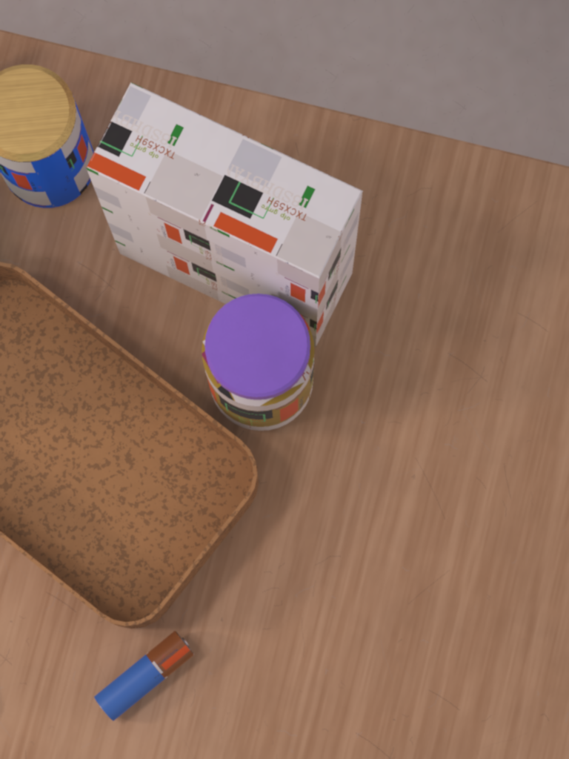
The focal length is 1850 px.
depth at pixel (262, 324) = 1.16 m
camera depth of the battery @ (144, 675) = 1.24 m
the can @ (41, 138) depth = 1.20 m
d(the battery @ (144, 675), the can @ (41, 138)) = 0.36 m
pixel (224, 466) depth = 1.28 m
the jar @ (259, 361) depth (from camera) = 1.16 m
